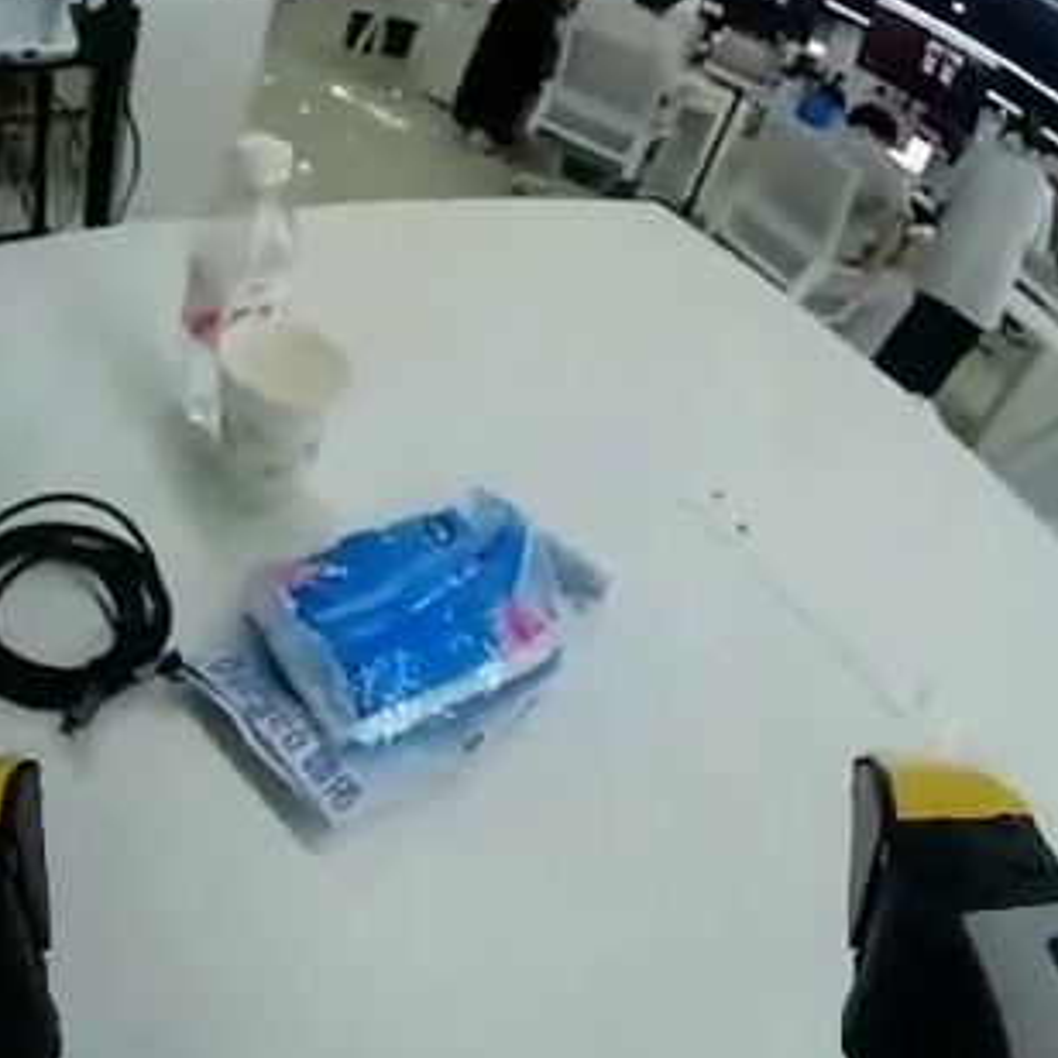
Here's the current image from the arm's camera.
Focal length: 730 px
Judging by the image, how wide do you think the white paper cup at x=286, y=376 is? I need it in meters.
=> ~0.058 meters
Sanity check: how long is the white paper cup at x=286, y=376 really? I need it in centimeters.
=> ~8.8 centimeters
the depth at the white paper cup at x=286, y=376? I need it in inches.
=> ~14.2 inches
